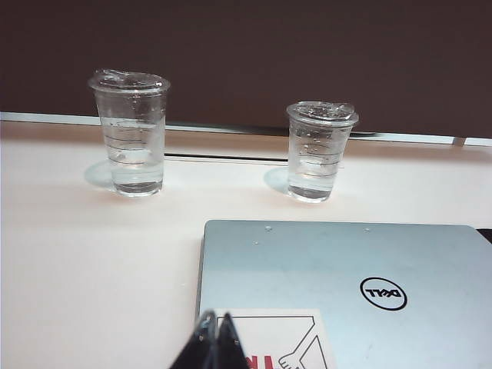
Question: What is the depth value of the cup at (131, 99), in cm?
Answer: 40.2 cm.

Question: Which direction, left or right, aligns the end effector with the laptop?
Answer: Right.

Question: Which way should the end effector shift to line up with the cup at (131, 99), left or right?
Answer: Left.

